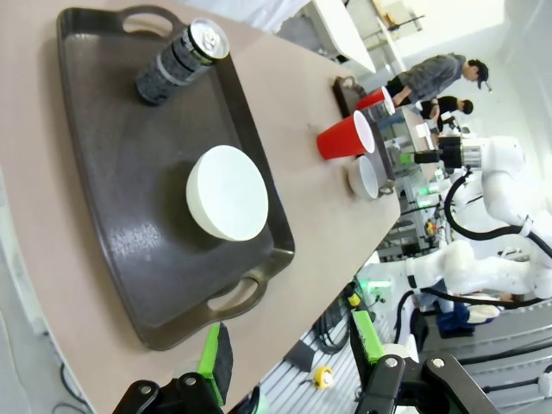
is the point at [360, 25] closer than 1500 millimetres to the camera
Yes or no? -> no
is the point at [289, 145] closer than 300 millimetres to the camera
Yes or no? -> no
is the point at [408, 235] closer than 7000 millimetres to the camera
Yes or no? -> yes
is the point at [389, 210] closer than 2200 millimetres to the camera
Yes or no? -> yes
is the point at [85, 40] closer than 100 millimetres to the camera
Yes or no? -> no
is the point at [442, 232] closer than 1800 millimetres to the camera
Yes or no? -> no
